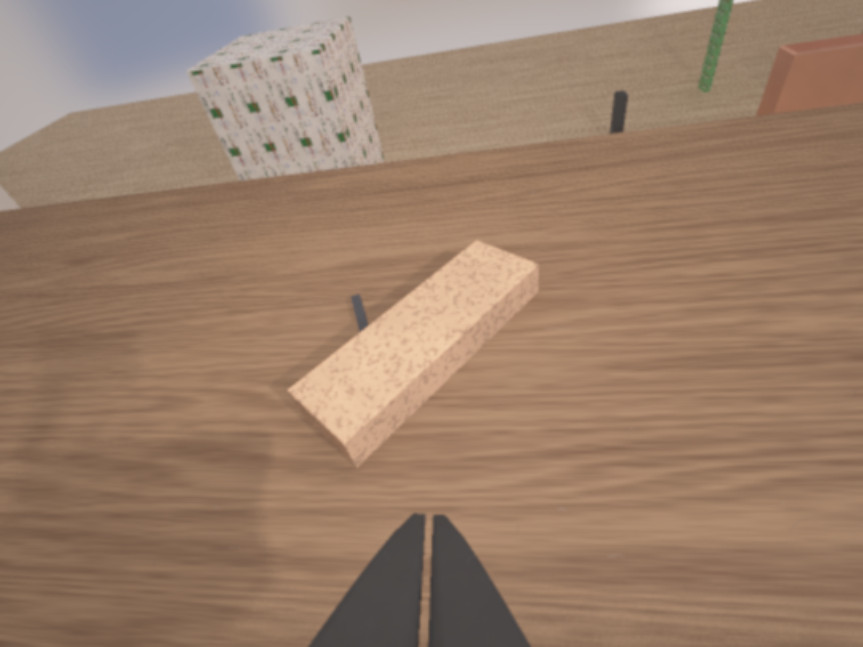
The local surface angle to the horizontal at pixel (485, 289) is 0°.
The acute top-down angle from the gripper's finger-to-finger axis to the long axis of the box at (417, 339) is 49°.
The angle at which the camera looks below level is 44°.
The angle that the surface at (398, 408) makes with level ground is 90°.
